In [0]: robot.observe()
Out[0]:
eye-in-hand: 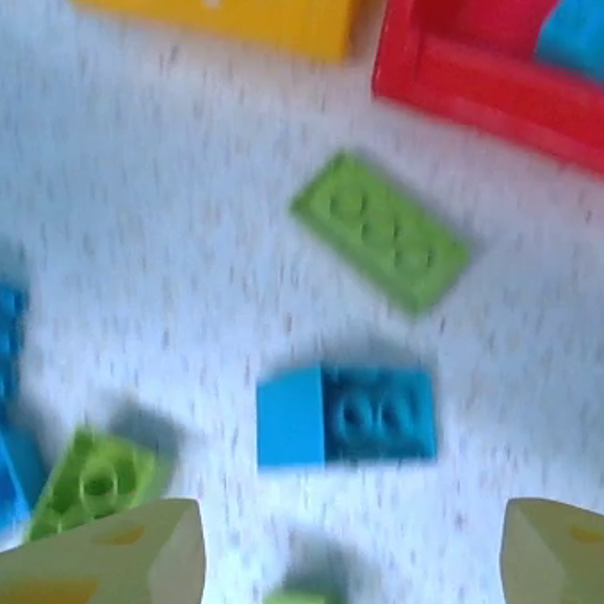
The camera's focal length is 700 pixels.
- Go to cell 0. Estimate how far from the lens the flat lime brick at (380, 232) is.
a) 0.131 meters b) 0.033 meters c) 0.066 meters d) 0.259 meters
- d
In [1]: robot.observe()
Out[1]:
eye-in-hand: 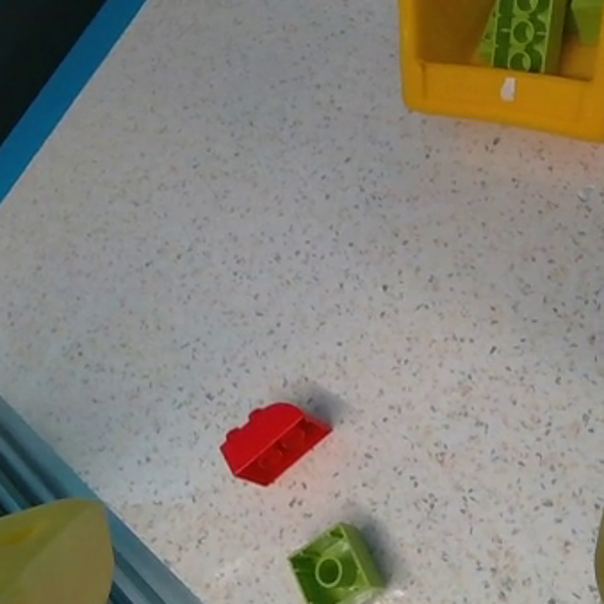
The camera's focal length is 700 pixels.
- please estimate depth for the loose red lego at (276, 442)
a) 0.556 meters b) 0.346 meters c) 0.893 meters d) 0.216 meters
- b
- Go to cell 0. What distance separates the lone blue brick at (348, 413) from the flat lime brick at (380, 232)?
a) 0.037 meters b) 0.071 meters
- b
